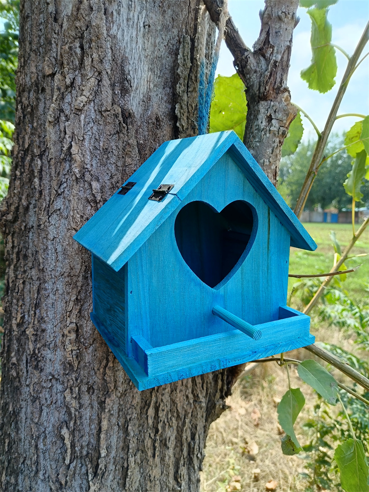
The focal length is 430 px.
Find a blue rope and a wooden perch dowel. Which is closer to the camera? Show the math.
Blue rope: pixel (206, 94), depth: about 40.7 cm
Wooden perch dowel: pixel (237, 322), depth: about 28.5 cm
Compare the depths: 28.5 < 40.7
Closer: wooden perch dowel
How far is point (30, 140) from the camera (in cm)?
38.5
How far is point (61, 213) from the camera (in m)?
0.38
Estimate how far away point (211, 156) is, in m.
0.29
